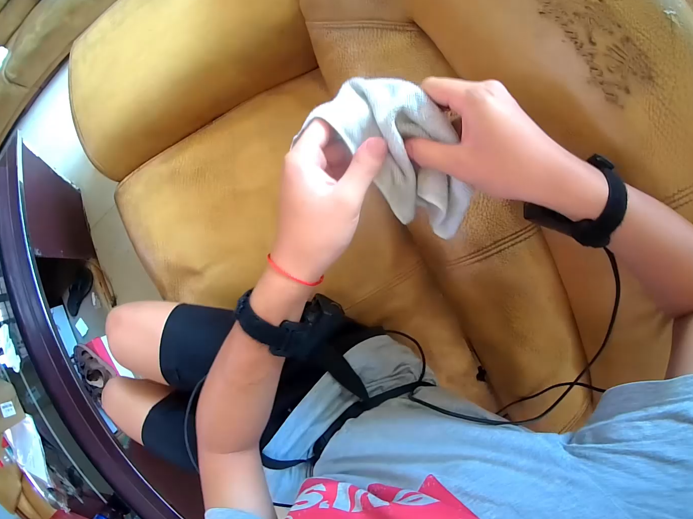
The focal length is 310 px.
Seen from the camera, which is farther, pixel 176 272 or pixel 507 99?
pixel 176 272

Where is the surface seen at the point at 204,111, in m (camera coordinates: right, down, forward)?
(-0.301, -0.300, 0.541)

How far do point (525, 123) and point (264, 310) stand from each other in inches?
9.46

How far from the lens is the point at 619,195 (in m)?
0.15

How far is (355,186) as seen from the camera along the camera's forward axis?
0.22 metres

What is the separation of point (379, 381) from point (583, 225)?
1.144 feet

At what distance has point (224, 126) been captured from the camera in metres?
0.55

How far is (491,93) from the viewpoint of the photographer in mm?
170

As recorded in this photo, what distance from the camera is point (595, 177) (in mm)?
156

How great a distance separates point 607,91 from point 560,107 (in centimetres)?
5.8

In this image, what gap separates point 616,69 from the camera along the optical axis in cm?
15.3

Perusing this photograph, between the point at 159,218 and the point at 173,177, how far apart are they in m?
0.09

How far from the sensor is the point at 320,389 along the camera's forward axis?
40.4 centimetres

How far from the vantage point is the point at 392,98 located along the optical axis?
8.44 inches

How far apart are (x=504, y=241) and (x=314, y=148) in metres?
0.33

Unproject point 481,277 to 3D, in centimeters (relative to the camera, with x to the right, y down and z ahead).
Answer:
(21.2, 3.1, 45.3)

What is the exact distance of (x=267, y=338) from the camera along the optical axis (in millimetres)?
248

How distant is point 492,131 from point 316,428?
417 mm

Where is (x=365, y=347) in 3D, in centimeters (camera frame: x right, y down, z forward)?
(2.7, 13.3, 45.1)
